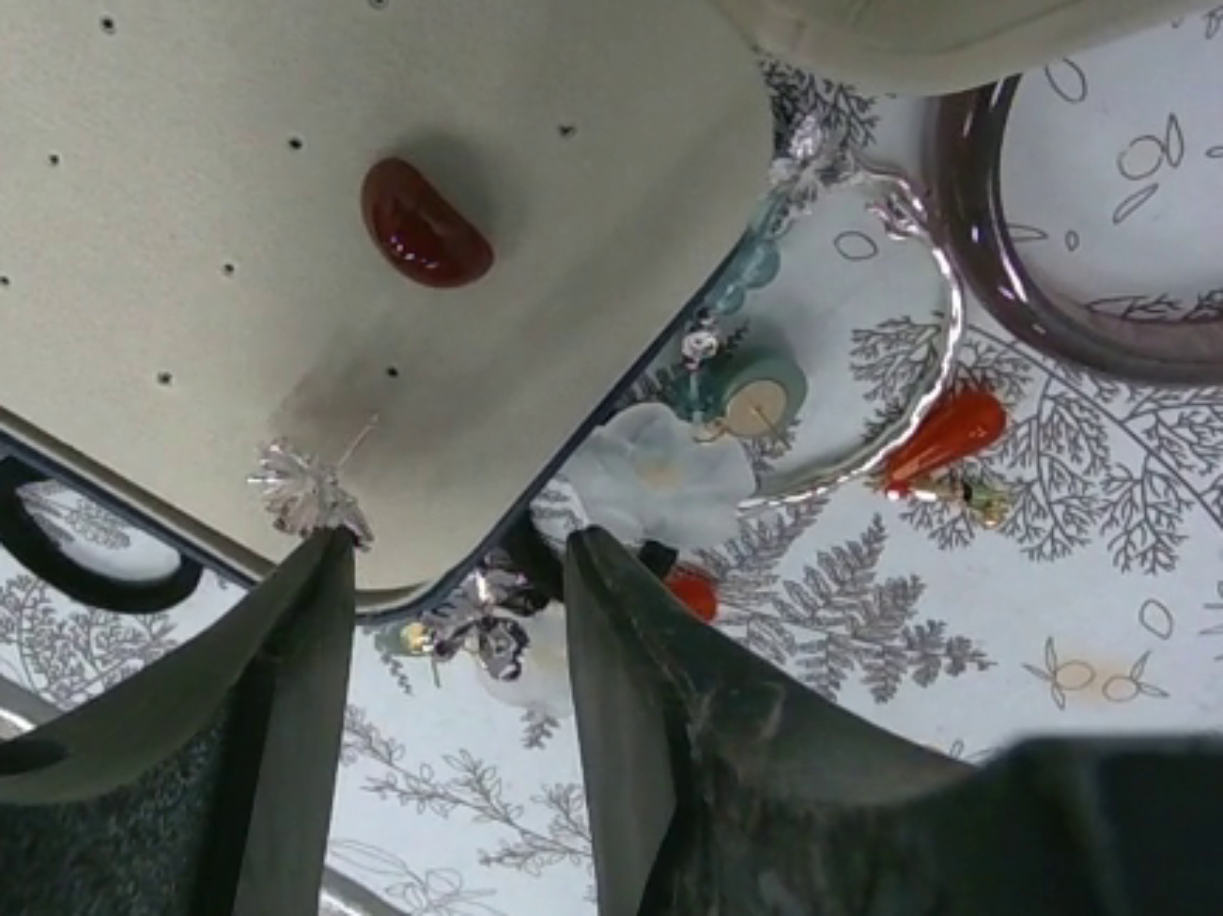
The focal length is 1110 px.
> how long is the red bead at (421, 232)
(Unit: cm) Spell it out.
two centimetres
